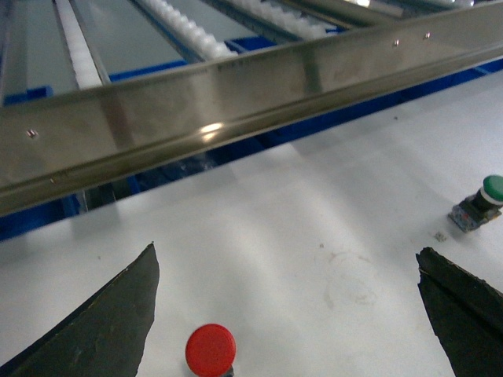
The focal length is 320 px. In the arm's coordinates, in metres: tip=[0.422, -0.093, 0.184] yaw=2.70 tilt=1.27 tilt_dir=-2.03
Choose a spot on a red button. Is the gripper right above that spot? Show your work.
Red button: at (211, 349)
Going straight down, the gripper lands: below the picture
Error right in the picture ≈ -0.039 m
Error up in the picture ≈ 0.020 m
Picture right, in the arm's axes = (cos(yaw), sin(yaw)) = (cos(2.70), sin(2.70)) = (-0.904, 0.427)
Picture up, in the arm's axes = (-sin(yaw), cos(yaw)) = (-0.427, -0.904)
Move = error right × picture right + error up × picture up = -0.039 × (-0.904, 0.427) + 0.020 × (-0.427, -0.904) = (0.027, -0.035) m
Goal = tip + move = (0.422, -0.093) + (0.027, -0.035) = (0.449, -0.128) m
Distance to move = √(0.027² + (-0.035)²) = 0.044 m
Lined up (within 0.02 m)? 0.044 ≥ 0.02, so no
